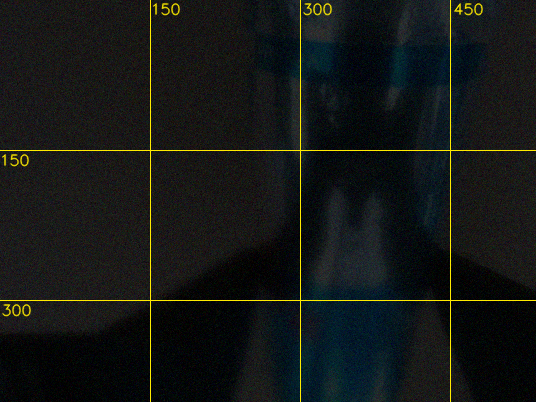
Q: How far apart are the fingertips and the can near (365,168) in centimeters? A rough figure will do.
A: 4 cm
